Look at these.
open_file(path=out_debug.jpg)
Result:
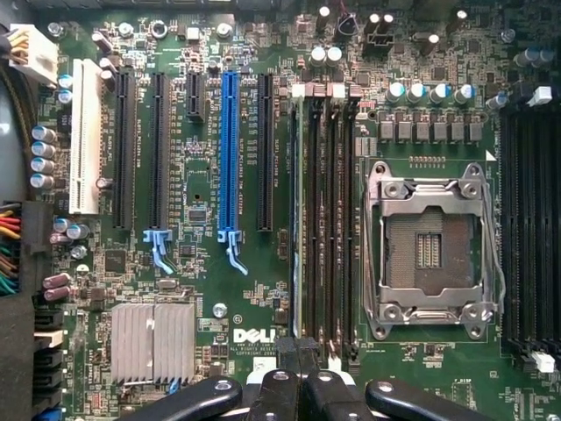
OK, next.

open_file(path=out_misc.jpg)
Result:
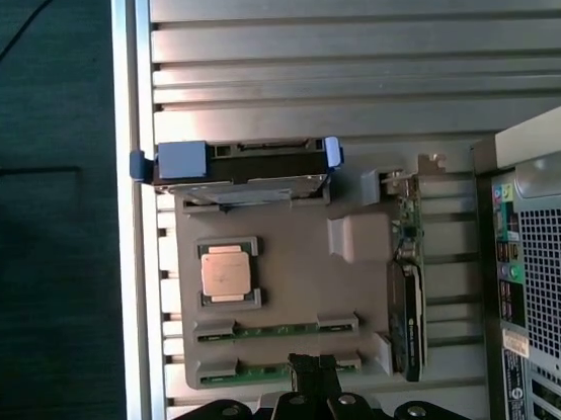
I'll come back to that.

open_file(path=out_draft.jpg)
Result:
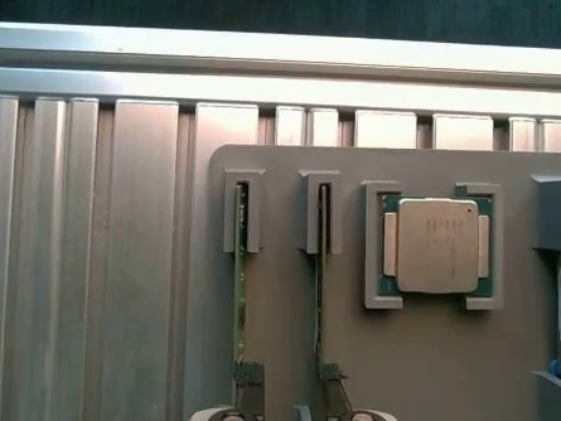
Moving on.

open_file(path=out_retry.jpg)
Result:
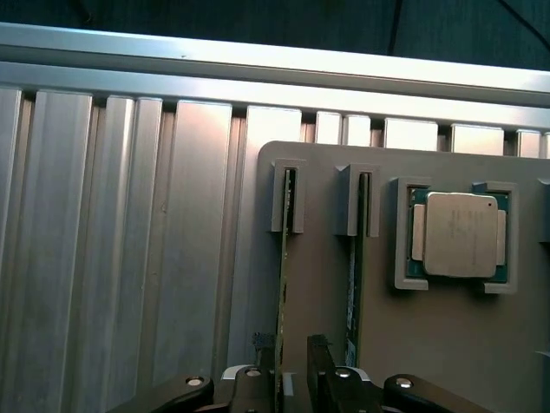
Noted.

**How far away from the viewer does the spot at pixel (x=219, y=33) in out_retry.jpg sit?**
Close to 106.4 centimetres.

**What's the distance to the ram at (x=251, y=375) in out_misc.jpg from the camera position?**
The depth is 35.0 centimetres.

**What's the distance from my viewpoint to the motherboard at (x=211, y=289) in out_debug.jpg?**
Maybe 20.1 centimetres.

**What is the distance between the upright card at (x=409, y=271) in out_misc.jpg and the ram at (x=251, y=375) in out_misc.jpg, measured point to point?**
Just about 16.6 centimetres.

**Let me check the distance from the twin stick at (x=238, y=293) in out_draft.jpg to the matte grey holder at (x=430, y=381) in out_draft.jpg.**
About 10.4 centimetres.

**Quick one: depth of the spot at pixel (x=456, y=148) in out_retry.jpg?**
Somewhere near 19.8 centimetres.

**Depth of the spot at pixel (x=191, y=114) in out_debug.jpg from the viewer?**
Estimated at 19.3 centimetres.

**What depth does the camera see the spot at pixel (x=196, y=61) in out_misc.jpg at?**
39.1 centimetres, roughly.

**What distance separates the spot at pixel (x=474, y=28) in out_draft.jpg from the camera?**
That's 112.6 centimetres.

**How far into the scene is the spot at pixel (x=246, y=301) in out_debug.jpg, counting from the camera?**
I'd estimate 20.1 centimetres.

